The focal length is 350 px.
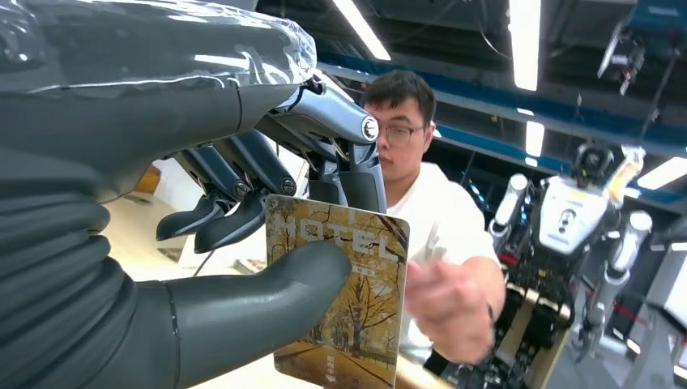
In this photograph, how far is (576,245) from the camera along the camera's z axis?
5.461 feet

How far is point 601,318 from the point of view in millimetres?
1634

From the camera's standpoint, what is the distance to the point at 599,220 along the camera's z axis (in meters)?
1.649
